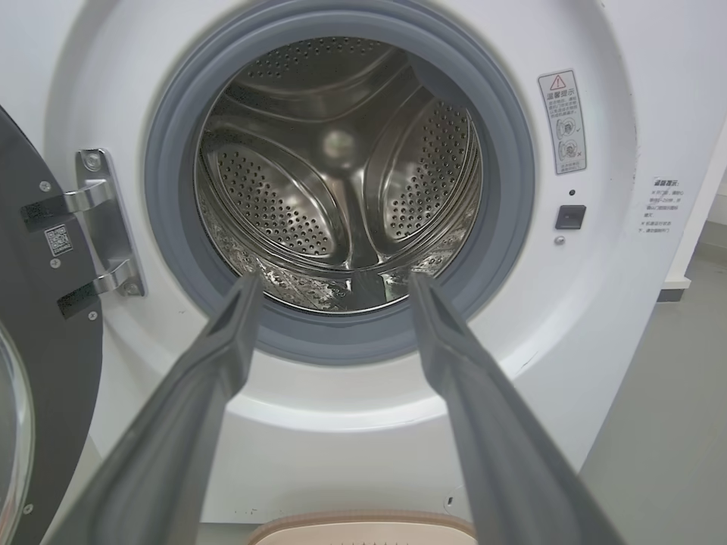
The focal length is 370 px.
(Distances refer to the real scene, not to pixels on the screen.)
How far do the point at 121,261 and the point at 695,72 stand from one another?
0.49 m

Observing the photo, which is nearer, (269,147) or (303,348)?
(303,348)

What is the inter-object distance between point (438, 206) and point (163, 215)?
0.55m

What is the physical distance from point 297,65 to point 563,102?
1.481 ft

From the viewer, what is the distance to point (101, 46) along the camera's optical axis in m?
0.26

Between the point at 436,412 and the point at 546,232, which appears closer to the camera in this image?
the point at 546,232

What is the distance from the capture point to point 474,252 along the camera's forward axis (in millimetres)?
383

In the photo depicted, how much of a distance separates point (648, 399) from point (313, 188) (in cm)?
80.8

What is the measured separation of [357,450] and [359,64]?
57.8 cm

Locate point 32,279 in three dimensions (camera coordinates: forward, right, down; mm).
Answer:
(251, -239, 5)

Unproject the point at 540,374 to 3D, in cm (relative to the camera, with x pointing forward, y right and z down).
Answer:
(40.5, 18.4, 10.7)

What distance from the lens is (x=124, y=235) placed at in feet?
1.08

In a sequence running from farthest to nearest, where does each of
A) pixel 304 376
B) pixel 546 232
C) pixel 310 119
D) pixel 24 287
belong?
pixel 310 119 → pixel 304 376 → pixel 546 232 → pixel 24 287

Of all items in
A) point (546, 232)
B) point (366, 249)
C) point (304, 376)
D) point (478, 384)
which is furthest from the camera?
point (366, 249)

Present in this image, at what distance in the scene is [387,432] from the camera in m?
0.44

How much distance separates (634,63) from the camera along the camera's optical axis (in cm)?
26.7

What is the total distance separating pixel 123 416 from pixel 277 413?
17.6 cm

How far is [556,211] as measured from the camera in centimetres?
34.0

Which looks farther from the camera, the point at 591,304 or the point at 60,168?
the point at 591,304

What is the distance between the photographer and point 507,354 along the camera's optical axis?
412mm

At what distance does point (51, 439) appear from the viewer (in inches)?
10.82

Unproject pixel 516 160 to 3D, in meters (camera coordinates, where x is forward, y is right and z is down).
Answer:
(0.314, 0.126, -0.093)

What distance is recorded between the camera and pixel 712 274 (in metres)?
1.29
